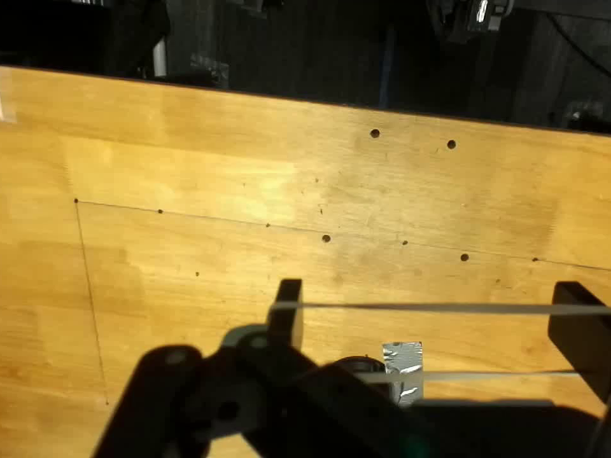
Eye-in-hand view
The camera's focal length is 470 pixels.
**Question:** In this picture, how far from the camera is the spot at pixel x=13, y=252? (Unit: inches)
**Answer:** About 24.6 in

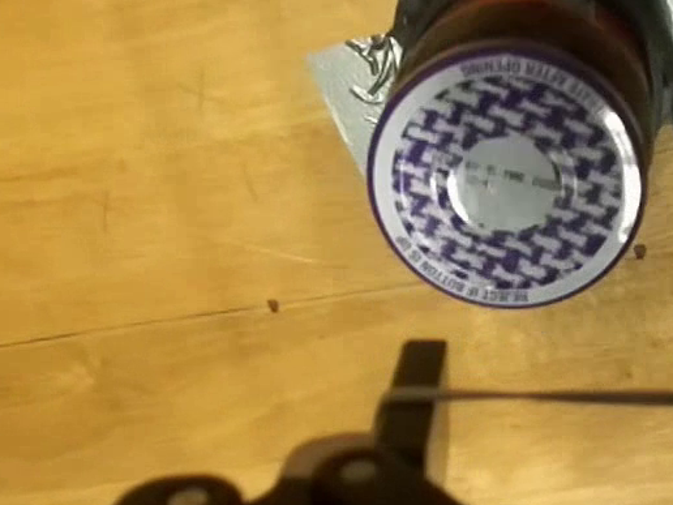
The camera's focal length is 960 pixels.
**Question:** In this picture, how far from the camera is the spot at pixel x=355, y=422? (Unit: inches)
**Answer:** About 17.0 in

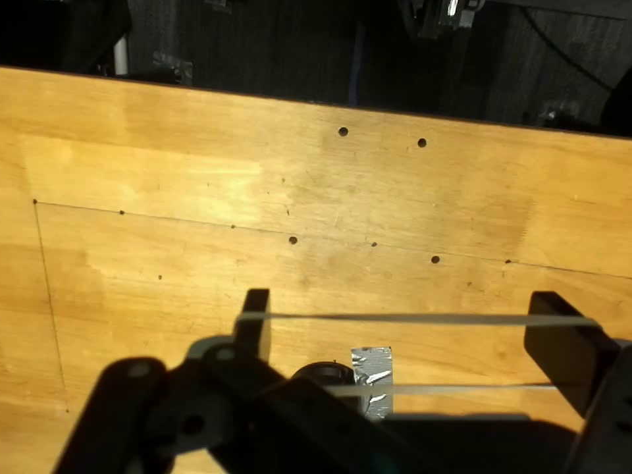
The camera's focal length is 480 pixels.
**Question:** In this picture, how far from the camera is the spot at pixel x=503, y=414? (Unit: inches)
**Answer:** About 24.0 in

